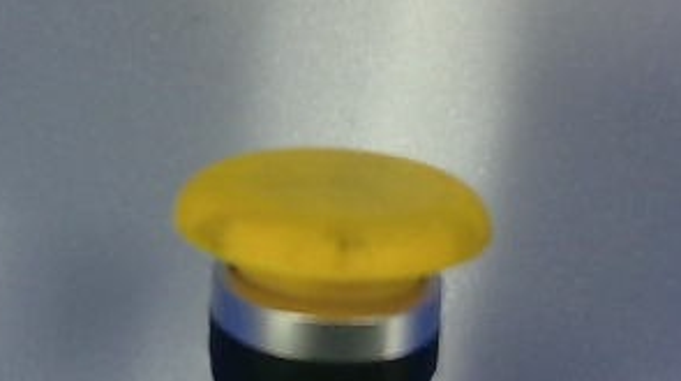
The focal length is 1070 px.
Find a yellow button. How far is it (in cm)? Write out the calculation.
Location: (345, 227)
Edges: (176, 227), (490, 227)
Apparent size = 490 − 176 = 314 px
Real size ≈ 4.4 cm
Distance from the camera = focal length × real size / apparent size = 1070 × 4.4 / 314 = 15.0 cm
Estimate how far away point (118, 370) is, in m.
0.222
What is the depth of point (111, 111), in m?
0.210
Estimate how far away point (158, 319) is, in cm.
22.0
